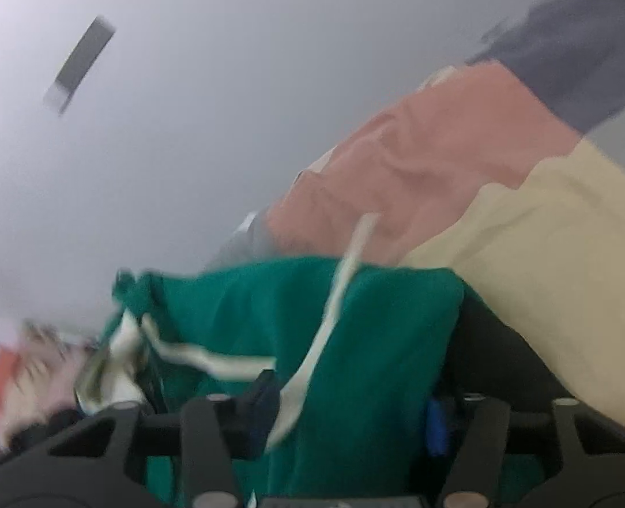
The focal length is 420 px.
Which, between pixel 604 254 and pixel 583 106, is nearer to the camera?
pixel 604 254

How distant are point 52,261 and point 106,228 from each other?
0.310 metres

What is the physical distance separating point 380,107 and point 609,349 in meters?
1.302

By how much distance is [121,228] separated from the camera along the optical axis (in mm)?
1437

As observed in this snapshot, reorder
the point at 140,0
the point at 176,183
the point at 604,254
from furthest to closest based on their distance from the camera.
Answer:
the point at 176,183 → the point at 140,0 → the point at 604,254

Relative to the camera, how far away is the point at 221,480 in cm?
6.3

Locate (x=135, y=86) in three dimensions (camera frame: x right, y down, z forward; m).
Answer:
(-0.564, -0.530, 1.195)

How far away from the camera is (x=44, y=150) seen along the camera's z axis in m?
1.244

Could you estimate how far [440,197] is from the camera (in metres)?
0.252

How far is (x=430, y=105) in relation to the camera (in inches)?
11.35

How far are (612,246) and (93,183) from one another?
1.502 metres

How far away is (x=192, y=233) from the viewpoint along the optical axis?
1.487 meters

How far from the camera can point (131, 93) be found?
120.5 centimetres

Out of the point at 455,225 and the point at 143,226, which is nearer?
the point at 455,225

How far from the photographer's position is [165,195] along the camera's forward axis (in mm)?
1396

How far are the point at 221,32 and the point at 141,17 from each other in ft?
0.859

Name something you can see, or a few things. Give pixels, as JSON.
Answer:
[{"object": "hoodie", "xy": [364, 360]}]

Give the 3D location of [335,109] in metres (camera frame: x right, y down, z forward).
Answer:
(0.068, -0.464, 1.314)
